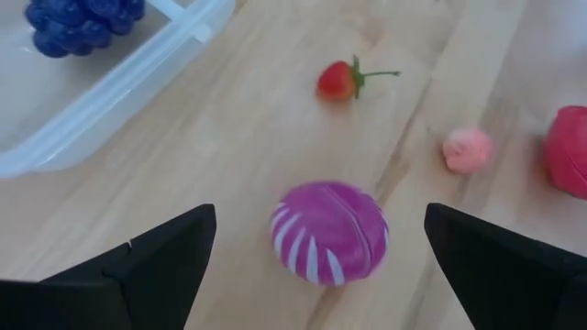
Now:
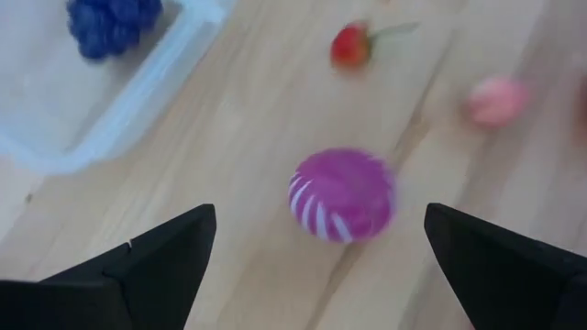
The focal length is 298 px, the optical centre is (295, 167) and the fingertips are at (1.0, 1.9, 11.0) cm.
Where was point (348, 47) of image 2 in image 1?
[337, 81]
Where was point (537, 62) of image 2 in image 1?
[496, 119]
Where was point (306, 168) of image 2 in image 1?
[293, 199]
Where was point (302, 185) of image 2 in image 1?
[290, 217]
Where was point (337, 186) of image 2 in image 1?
[329, 219]
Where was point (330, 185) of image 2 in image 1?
[322, 218]
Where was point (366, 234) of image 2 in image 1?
[358, 274]
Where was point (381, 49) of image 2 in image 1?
[366, 89]
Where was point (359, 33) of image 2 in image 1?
[350, 69]
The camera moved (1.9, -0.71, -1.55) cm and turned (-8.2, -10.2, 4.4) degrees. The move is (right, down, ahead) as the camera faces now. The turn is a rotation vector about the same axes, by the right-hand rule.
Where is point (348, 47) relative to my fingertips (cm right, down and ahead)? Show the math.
In image 1: (337, 81)
Lens distortion: small
Corrected for the turn = (337, 81) rotated by (8.2, 10.2, -4.4) degrees = (388, 22)
Disparity in x = 388 - 348 = 40 px
Pixels from centre = 388 - 295 = 93 px
Depth = (focal length × move right - pixels from centre × move ahead) / disparity = (298 × 1.9 - 93 × (-1.55)) / 40 = (566.2 - (-144.15)) / 40 = 710.35 / 40 = 17.8 cm
Right of the camera = (x - centre x) × depth / focal length = (348 - 295) × 17.8 / 298 = 3.2 cm
Down from the camera = (y - centre y) × depth / focal length = (47 - 167) × 17.8 / 298 = -7.2 cm
From the fingertips = (right, down, depth) - fingertips = (3.2, -7.2, 17.8) - (1.0, 1.9, 11.0) = (2.2, -9.1, 6.8) cm
If I closed now, would that point be between the fingertips? no
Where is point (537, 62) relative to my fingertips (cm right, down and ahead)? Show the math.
In image 1: (496, 119)
Lens distortion: small
Corrected for the turn = (496, 119) rotated by (8.2, 10.2, -4.4) degrees = (589, 41)
Disparity in x = 589 - 537 = 52 px
Pixels from centre = 589 - 295 = 294 px
Depth = (focal length × move right - pixels from centre × move ahead) / disparity = (298 × 1.9 - 294 × (-1.55)) / 52 = (566.2 - (-455.7)) / 52 = 1021.9 / 52 = 19.7 cm
Right of the camera ≈ 16.3 cm
Down from the camera ≈ -7.0 cm
From the fingertips = (right, down, depth) - fingertips = (16.3, -7.0, 19.7) - (1.0, 1.9, 11.0) = (15.3, -8.9, 8.7) cm
If I closed now, would that point be between the fingertips? no
